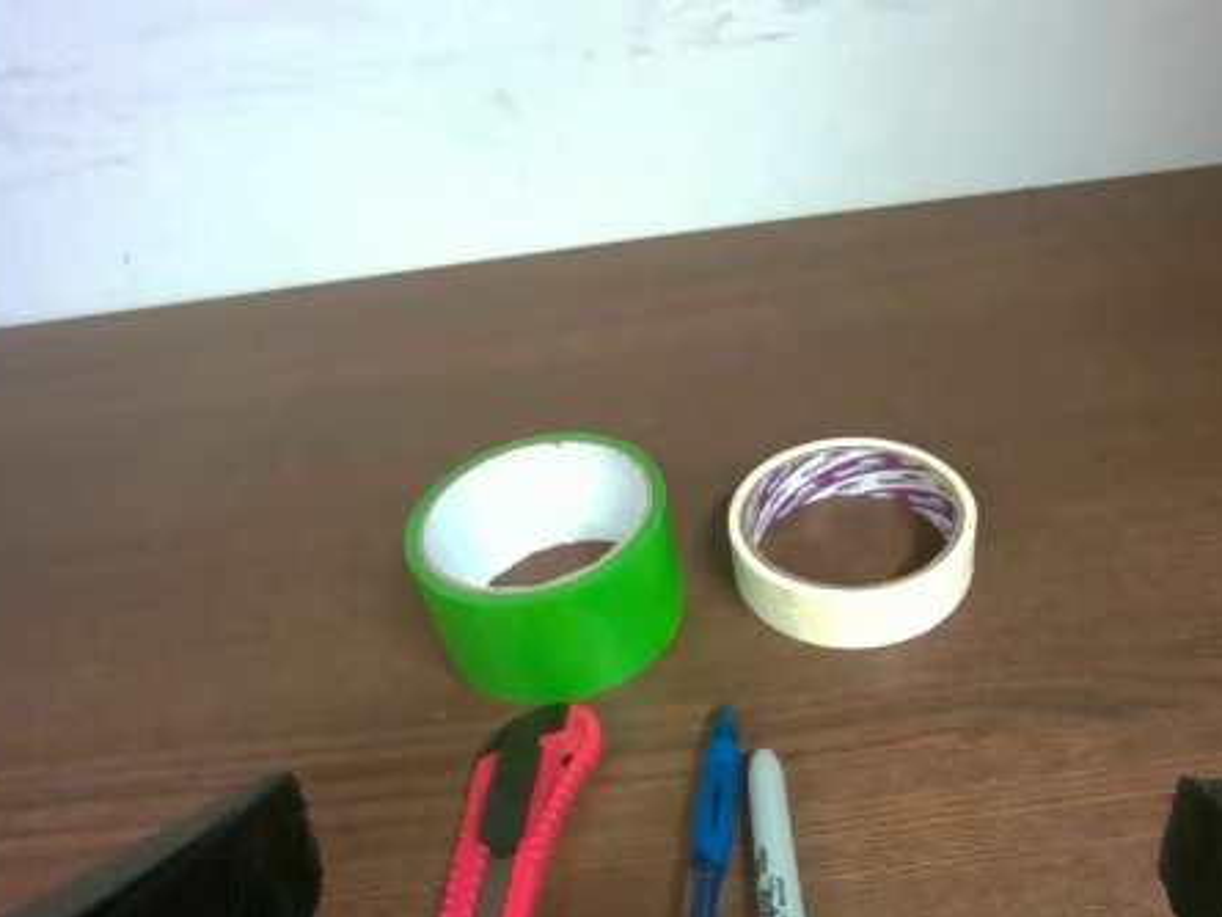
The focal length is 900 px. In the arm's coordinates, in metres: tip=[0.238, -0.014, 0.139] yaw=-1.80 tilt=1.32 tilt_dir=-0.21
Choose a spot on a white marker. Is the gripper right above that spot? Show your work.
White marker: at (772, 882)
Going straight down, the gripper lands: below the picture
Error right in the picture ≈ -0.007 m
Error up in the picture ≈ 0.067 m
Picture right, in the arm's axes = (cos(yaw), sin(yaw)) = (cos(-1.80), sin(-1.80)) = (-0.227, -0.974)
Picture up, in the arm's axes = (-sin(yaw), cos(yaw)) = (0.974, -0.227)
Move = error right · picture right + error up · picture up = -0.007 · (-0.227, -0.974) + 0.067 · (0.974, -0.227) = (0.067, -0.008) m
New position = tip + move = (0.238, -0.014) + (0.067, -0.008) = (0.305, -0.022) m
Length of the move = √(0.067² + (-0.008)²) = 0.067 m
Lined up (within 0.02 m)? 0.067 ≥ 0.02, so no
